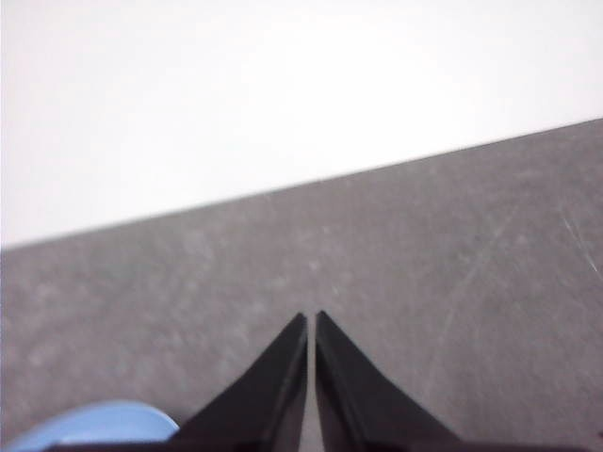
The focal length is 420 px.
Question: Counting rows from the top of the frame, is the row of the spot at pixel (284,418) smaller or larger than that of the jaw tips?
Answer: larger

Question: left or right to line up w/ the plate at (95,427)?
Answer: left

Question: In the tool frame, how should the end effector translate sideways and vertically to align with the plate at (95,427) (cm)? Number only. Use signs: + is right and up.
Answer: -17.2, -20.3

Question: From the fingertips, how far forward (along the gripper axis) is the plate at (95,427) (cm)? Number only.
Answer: 15.6

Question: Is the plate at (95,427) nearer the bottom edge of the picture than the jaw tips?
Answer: yes

